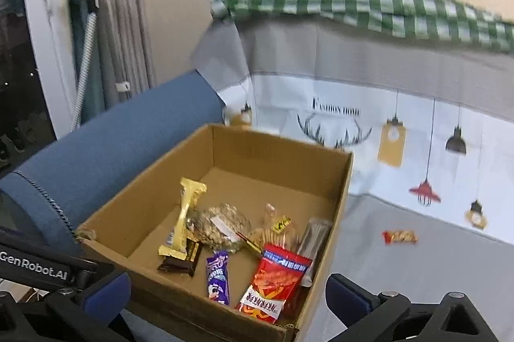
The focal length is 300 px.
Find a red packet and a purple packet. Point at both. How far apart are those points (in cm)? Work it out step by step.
Red packet: at (274, 282), depth ≈ 35.7 cm
Purple packet: at (218, 280), depth ≈ 36.5 cm
Difference across the image ≈ 6.8 cm
Depth difference = 36.5 − 35.7 = 0.8 cm
Distance = √(difference across the image² + depth difference²) = √(6.8² + 0.8²) = 6.8 cm
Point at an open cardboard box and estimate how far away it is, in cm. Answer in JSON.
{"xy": [191, 317], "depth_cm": 29.9}
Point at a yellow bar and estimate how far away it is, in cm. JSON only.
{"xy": [181, 229], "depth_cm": 40.7}
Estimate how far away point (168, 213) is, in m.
0.510
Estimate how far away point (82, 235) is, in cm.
33.3
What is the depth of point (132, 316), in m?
0.391
